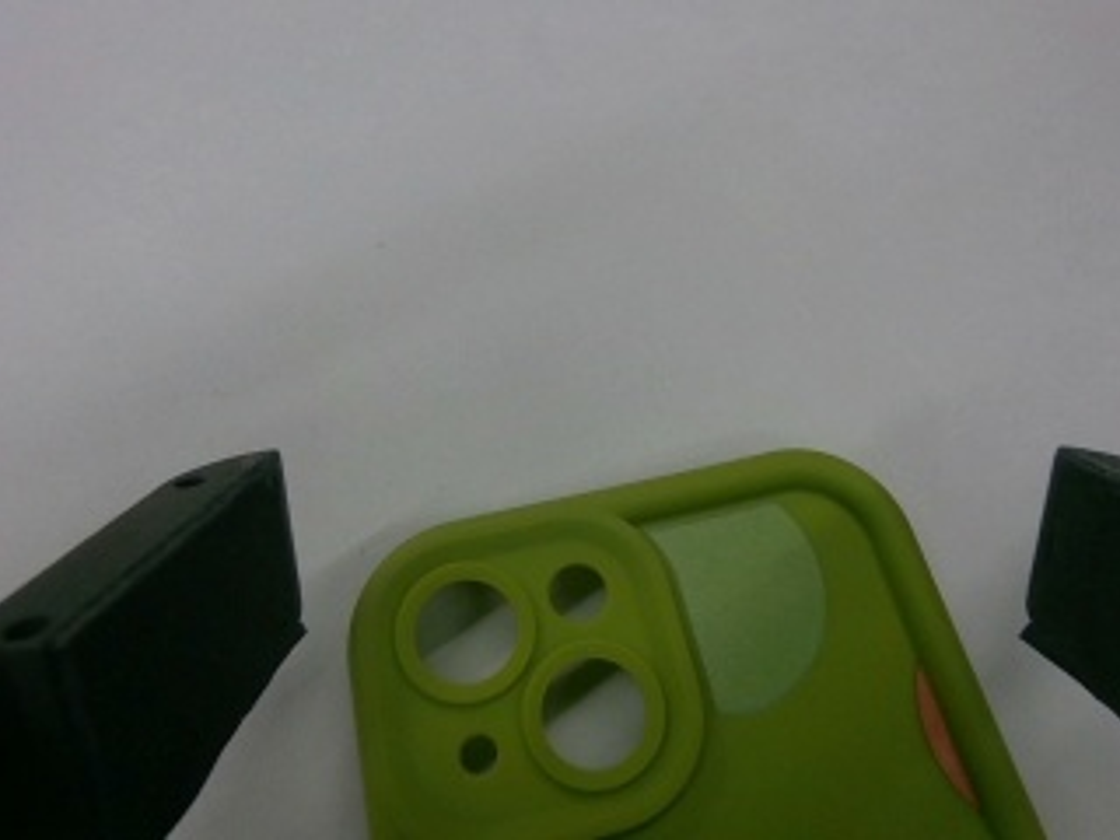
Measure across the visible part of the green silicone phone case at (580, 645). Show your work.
Physical span ≈ 7.8 cm
Opposite edges: (351, 645), (957, 645)
Span in the image = 957 - 351 = 606 px
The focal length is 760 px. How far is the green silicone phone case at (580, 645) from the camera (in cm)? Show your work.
Distance from the camera = focal length · physical span / span in the image = 760 · 7.8 / 606 = 9.8 cm
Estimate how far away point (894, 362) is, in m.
0.133
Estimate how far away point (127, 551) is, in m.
0.064
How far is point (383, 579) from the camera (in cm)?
9.8
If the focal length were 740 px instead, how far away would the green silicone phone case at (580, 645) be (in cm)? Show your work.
Distance from the camera = focal length · physical span / span in the image = 740 · 7.8 / 606 = 9.5 cm
